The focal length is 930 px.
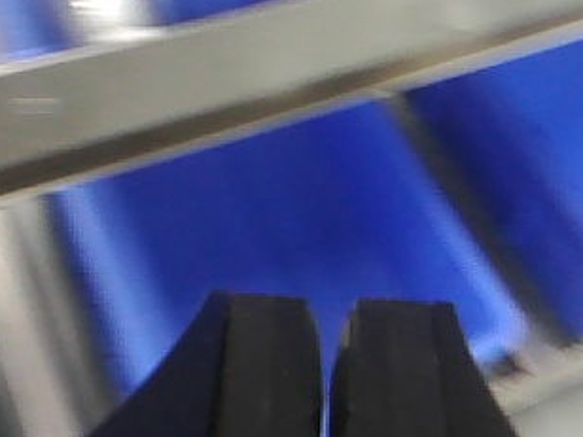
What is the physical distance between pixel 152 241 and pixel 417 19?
24.63 inches

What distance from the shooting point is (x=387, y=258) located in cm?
103.5

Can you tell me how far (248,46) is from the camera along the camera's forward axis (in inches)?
19.18

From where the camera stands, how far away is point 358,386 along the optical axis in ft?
0.340

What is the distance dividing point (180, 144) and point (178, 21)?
7.8cm

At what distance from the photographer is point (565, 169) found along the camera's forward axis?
950 millimetres

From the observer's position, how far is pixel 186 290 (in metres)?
1.072

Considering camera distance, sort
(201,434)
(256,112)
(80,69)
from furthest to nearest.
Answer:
(256,112)
(80,69)
(201,434)

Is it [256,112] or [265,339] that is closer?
[265,339]

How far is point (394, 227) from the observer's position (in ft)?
3.243

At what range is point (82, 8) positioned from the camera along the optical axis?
0.481m

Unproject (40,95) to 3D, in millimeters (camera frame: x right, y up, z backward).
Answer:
(-121, 60, -451)

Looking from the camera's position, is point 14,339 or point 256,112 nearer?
point 256,112

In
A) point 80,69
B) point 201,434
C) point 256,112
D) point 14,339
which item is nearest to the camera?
point 201,434

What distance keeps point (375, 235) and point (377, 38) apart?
537 millimetres

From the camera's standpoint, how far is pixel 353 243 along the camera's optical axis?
1.104 m

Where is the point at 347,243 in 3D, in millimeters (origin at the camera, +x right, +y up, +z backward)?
(67, -29, -1116)

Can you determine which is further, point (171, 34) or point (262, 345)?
point (171, 34)

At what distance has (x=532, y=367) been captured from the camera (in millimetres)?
1319

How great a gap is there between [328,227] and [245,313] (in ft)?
3.341

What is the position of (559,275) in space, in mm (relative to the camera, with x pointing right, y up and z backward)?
(296, -63, -1037)

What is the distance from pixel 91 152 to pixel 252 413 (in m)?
0.411

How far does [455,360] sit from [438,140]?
1.042 m
